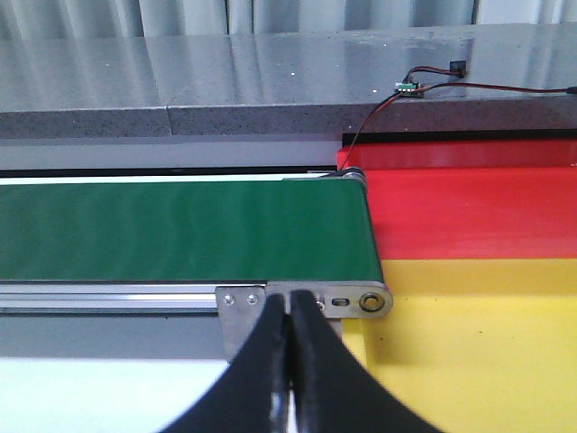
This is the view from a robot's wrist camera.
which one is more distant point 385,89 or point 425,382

point 385,89

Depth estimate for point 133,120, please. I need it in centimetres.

57.2

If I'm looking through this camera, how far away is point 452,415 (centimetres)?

27.5

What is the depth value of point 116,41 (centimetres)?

104.9

